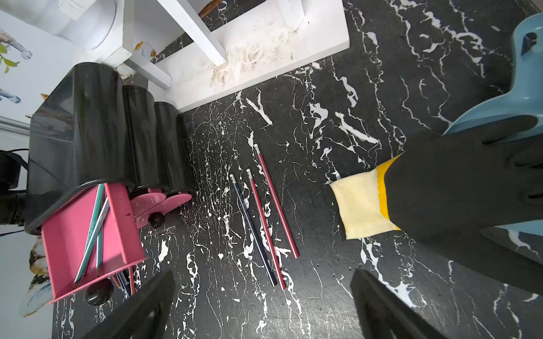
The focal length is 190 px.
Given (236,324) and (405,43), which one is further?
(236,324)

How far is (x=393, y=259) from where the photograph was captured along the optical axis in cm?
23.9

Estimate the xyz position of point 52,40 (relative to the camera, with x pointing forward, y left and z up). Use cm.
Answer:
(46.5, 51.7, 30.2)

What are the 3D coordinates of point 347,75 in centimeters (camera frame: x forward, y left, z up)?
(29.8, -13.2, 14.2)

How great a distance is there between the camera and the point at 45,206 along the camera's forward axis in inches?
10.53

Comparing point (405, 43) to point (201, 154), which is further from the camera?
point (201, 154)

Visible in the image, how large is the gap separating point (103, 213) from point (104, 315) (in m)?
0.352

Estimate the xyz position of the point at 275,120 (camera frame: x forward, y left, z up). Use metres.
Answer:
(0.340, -0.021, 0.085)

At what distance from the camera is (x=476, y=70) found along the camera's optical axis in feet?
0.762

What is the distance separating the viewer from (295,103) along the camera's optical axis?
32.9 cm

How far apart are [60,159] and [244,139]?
27.1 centimetres

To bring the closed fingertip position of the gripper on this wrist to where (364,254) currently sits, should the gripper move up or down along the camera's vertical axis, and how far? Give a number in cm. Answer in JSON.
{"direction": "down", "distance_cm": 5.2}

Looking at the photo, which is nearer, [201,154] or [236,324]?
[236,324]

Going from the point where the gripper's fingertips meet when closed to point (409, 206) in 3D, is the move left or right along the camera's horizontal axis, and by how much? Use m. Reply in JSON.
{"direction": "right", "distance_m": 0.165}

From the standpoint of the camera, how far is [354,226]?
0.814 feet

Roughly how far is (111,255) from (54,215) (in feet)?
0.406

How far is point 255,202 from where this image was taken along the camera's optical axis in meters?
0.332

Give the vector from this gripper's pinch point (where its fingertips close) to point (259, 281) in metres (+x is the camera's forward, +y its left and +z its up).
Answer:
(0.212, 0.006, -0.115)

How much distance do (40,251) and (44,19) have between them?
2.292 feet

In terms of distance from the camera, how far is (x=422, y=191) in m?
0.209

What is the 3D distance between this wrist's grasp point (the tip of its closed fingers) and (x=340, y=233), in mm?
207

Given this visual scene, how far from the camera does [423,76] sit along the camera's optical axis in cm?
25.4

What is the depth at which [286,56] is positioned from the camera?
1.093 feet

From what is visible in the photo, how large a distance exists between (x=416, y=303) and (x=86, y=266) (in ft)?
1.489

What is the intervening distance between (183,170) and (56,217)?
7.99 inches
